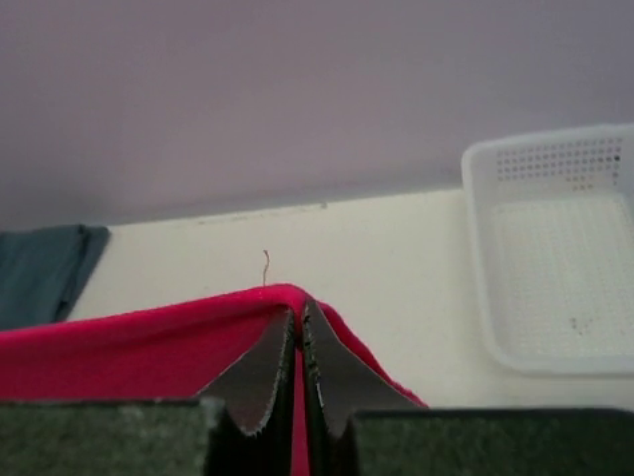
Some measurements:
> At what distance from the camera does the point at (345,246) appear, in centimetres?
83.0cm
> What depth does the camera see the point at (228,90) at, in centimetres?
76.1cm
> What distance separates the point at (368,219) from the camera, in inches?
33.6in
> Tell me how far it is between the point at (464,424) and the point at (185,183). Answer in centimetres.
92.3cm
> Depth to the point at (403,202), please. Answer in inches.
33.8in
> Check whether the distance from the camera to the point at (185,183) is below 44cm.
No
